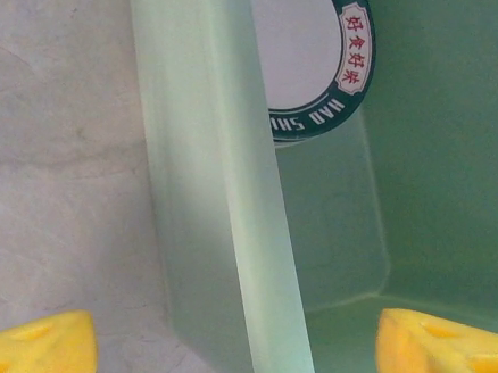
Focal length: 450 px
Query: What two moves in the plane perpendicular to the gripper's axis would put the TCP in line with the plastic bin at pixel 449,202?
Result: right by 164 mm, down by 101 mm
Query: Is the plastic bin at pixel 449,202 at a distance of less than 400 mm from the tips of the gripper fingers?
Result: yes
